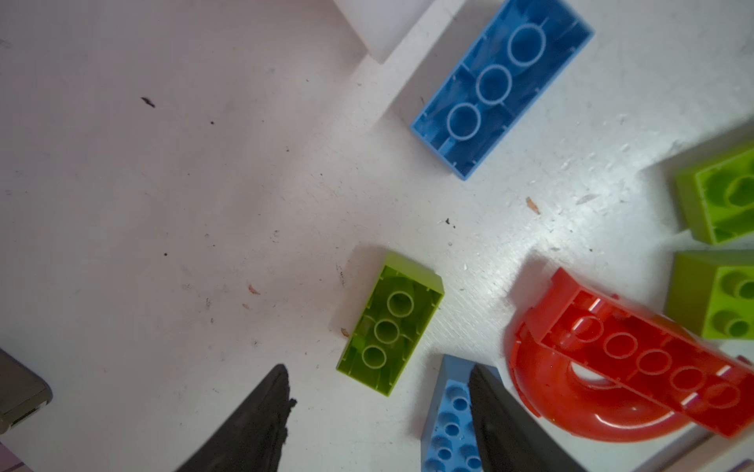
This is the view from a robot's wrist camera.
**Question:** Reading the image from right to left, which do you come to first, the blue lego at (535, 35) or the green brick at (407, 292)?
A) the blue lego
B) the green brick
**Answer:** A

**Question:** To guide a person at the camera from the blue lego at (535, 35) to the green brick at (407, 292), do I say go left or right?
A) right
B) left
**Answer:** B

